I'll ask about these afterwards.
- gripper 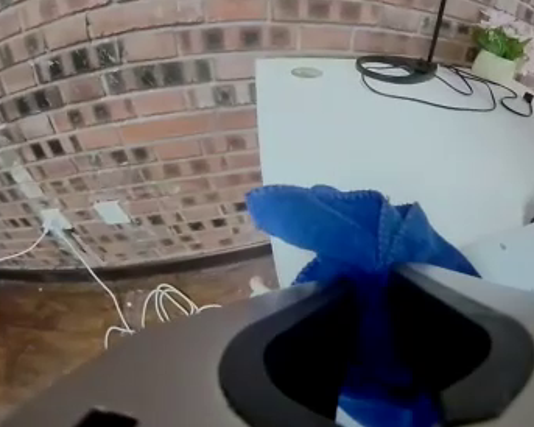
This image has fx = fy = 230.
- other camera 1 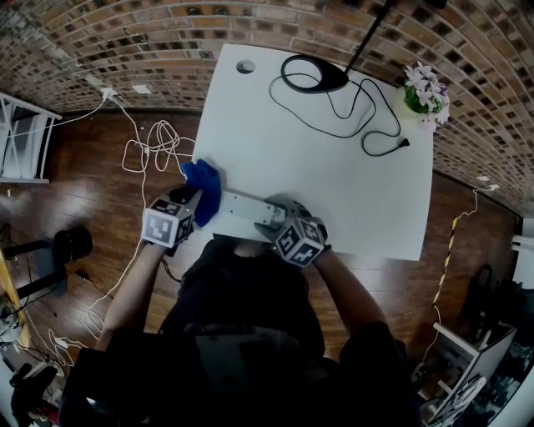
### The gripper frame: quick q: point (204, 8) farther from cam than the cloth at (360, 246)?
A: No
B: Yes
B: Yes

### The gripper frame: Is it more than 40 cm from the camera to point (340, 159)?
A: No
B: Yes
A: No

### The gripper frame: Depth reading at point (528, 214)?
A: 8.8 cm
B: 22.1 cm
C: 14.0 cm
C: 14.0 cm

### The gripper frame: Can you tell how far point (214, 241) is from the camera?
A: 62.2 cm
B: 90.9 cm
B: 90.9 cm

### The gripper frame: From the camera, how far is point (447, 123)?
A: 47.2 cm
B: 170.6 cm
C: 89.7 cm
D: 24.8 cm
D: 24.8 cm

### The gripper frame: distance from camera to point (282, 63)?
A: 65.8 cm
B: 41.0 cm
B: 41.0 cm

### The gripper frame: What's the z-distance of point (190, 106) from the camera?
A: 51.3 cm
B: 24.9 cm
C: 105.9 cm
A: 51.3 cm

